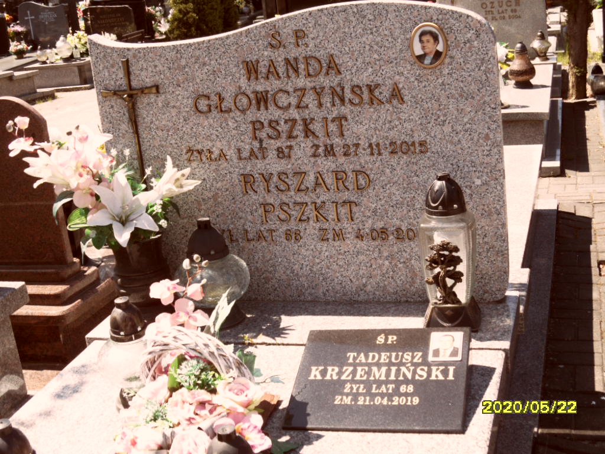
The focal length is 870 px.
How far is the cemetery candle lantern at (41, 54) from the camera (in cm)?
950.8
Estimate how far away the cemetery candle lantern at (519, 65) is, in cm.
434.4
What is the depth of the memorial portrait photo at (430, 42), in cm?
224.5
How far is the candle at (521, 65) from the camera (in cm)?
434.4
